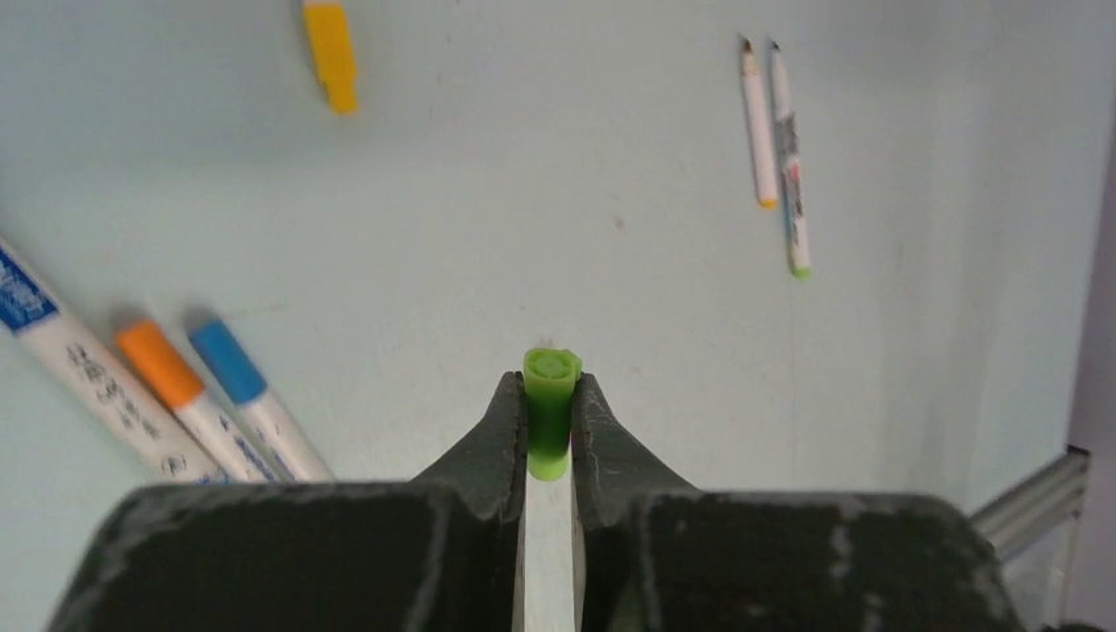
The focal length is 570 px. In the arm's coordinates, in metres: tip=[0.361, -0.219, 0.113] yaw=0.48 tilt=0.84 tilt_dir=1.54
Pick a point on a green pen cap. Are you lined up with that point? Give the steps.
Green pen cap: at (552, 368)
Where the gripper would land, going straight down: (436, 321)
Offset right in the picture ≈ -0.010 m, ignoring height (the point only appears right of the landing spot because of the viewpoint)
Offset up in the picture ≈ 0.010 m, ignoring height (the point only appears below the landing spot because of the viewpoint)
Picture right, in the arm's axes = (cos(yaw), sin(yaw)) = (cos(0.48), sin(0.48)) = (0.887, 0.462)
Picture up, in the arm's axes = (-sin(yaw), cos(yaw)) = (-0.462, 0.887)
Move = offset right × picture right + offset up × picture up = -0.010 × (0.887, 0.462) + 0.010 × (-0.462, 0.887) = (-0.013, 0.004) m
Goal = tip + move = (0.361, -0.219) + (-0.013, 0.004) = (0.348, -0.215) m
Distance to move = √((-0.013)² + 0.004²) = 0.014 m
Lined up (within 0.02 m)? 0.014 < 0.02, so yes
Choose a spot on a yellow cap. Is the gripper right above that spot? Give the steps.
Yellow cap: at (342, 58)
Where the gripper would land, going straight down: (436, 321)
Offset right in the picture ≈ -0.034 m
Offset up in the picture ≈ 0.098 m
Picture right, in the arm's axes = (cos(yaw), sin(yaw)) = (cos(0.48), sin(0.48)) = (0.887, 0.462)
Picture up, in the arm's axes = (-sin(yaw), cos(yaw)) = (-0.462, 0.887)
Move = offset right × picture right + offset up × picture up = -0.034 × (0.887, 0.462) + 0.098 × (-0.462, 0.887) = (-0.075, 0.071) m
Goal = tip + move = (0.361, -0.219) + (-0.075, 0.071) = (0.286, -0.148) m
Distance to move = √((-0.075)² + 0.071²) = 0.103 m
Lined up (within 0.02 m)? 0.103 ≥ 0.02, so no
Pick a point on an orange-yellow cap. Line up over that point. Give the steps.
Orange-yellow cap: at (157, 361)
Where the gripper would land, going straight down: (436, 321)
Offset right in the picture ≈ -0.098 m
Offset up in the picture ≈ -0.003 m
Picture right, in the arm's axes = (cos(yaw), sin(yaw)) = (cos(0.48), sin(0.48)) = (0.887, 0.462)
Picture up, in the arm's axes = (-sin(yaw), cos(yaw)) = (-0.462, 0.887)
Move = offset right × picture right + offset up × picture up = -0.098 × (0.887, 0.462) + (-0.003) × (-0.462, 0.887) = (-0.086, -0.048) m
Goal = tip + move = (0.361, -0.219) + (-0.086, -0.048) = (0.275, -0.267) m
Distance to move = √((-0.086)² + (-0.048)²) = 0.098 m
Lined up already (within 0.02 m)? 0.098 ≥ 0.02, so no
